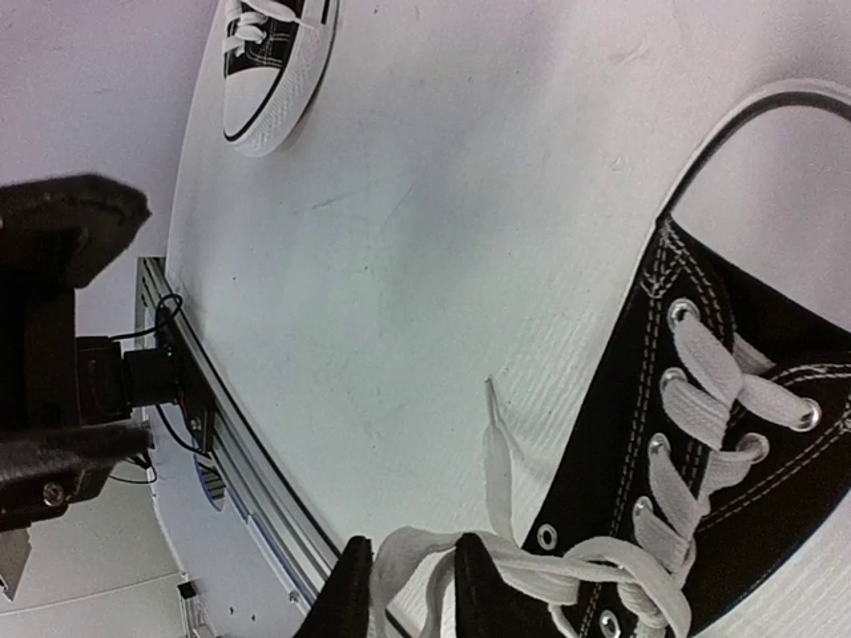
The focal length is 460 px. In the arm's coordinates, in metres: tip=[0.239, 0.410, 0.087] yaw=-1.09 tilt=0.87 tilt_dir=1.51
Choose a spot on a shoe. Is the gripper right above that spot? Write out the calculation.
Shoe: at (279, 39)
Where the gripper would land: (555, 473)
Error right in the image ~ -0.175 m
Error up in the image ~ 0.219 m
Image right, in the arm's axes = (cos(yaw), sin(yaw)) = (cos(-1.09), sin(-1.09)) = (0.462, -0.887)
Image up, in the arm's axes = (-sin(yaw), cos(yaw)) = (0.887, 0.462)
Move = error right * image right + error up * image up = -0.175 * (0.462, -0.887) + 0.219 * (0.887, 0.462) = (0.113, 0.256) m
Goal = tip + move = (0.239, 0.410) + (0.113, 0.256) = (0.352, 0.666) m
Distance to move = sqrt(0.113**2 + 0.256**2) = 0.280 m
Lined up (within 0.02 m)? 0.280 >= 0.02, so no
